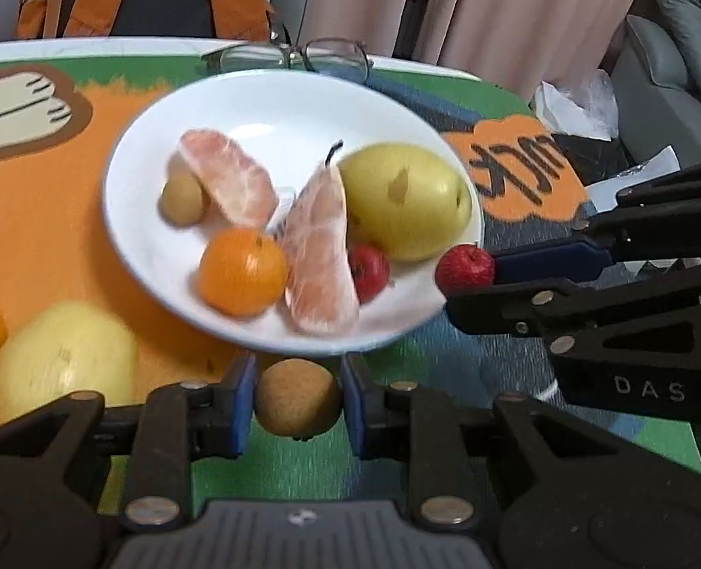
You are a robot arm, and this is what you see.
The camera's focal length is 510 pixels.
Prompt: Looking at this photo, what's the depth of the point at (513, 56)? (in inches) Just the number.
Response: 64.9

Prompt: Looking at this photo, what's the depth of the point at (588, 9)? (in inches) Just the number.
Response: 58.5

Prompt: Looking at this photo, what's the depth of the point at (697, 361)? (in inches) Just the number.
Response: 3.5

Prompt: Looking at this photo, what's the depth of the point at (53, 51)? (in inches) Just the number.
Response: 13.7

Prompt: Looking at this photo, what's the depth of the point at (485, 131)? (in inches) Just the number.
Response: 15.6

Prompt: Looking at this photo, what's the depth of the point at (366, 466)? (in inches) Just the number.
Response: 8.7

